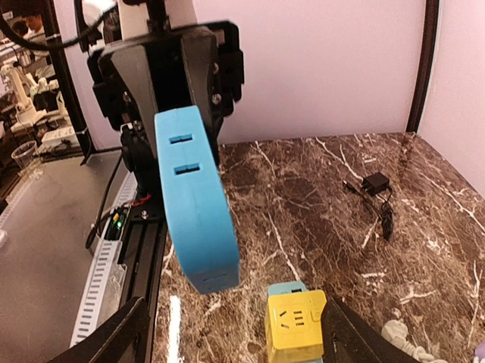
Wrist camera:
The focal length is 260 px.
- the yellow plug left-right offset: 0.05 metres right
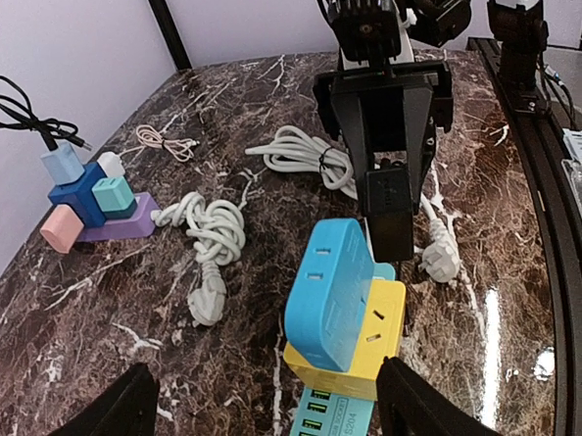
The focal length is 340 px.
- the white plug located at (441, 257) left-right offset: 0.14 metres right
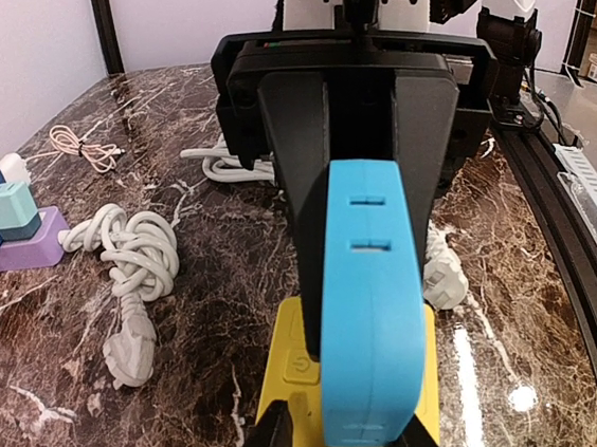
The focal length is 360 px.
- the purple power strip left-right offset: 0.26 metres left
